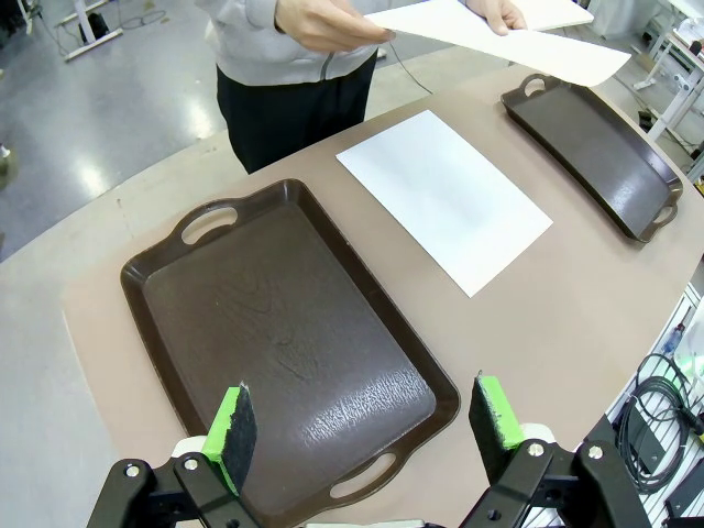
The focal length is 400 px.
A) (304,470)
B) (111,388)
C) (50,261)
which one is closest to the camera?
(304,470)

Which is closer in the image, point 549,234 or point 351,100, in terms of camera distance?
point 549,234

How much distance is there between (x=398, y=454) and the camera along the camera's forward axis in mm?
401

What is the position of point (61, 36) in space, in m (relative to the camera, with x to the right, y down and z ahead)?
(-2.542, -1.993, 2.403)

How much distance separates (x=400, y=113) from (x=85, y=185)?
5.783 feet

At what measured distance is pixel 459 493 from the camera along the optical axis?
399 millimetres

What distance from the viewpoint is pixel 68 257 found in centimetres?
149.2

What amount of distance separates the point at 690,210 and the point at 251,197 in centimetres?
89.8

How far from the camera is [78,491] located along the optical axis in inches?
42.04

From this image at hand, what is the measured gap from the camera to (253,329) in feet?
1.555

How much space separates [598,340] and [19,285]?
6.981 ft

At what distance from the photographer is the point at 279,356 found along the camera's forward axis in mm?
461

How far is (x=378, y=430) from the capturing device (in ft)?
1.404

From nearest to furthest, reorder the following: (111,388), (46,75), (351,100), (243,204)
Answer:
(111,388) → (243,204) → (351,100) → (46,75)

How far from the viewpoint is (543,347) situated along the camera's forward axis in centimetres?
48.7

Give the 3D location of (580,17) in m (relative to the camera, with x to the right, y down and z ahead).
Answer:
(0.815, -0.866, 1.034)

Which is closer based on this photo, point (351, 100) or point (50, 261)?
point (351, 100)

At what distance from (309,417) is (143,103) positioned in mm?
2210

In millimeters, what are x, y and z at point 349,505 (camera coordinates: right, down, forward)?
(0, 273, 388)

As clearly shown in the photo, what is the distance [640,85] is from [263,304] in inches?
139.67

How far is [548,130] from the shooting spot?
26.69 inches

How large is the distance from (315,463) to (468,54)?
2649 millimetres

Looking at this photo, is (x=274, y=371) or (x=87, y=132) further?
(x=87, y=132)
